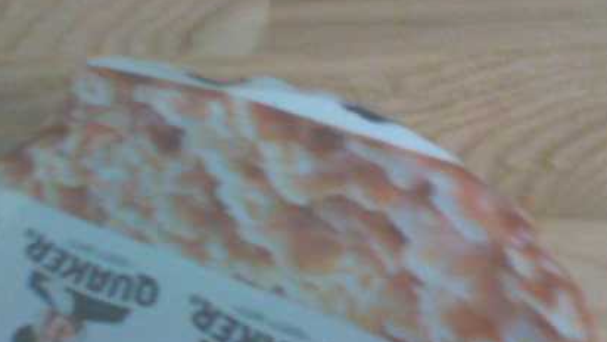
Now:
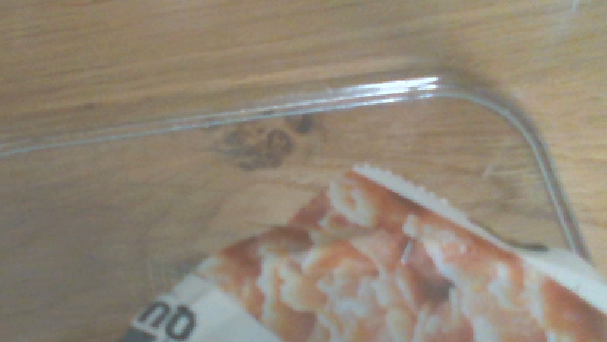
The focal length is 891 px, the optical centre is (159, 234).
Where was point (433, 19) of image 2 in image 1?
out of view
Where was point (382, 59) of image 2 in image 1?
out of view
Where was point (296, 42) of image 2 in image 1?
out of view
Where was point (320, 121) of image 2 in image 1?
out of view
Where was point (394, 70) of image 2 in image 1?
out of view
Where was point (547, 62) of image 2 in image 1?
out of view
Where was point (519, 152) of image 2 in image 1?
out of view
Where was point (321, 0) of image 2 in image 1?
out of view
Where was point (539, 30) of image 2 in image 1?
out of view
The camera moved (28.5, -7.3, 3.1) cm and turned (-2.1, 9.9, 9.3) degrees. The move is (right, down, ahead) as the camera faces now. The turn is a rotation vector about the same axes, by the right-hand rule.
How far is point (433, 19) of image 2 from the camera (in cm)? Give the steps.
In image 1: out of view, so can't triangulate
Estimated depth: about 40.4 cm
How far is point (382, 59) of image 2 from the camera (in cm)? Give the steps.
In image 1: out of view, so can't triangulate
Estimated depth: about 41.5 cm
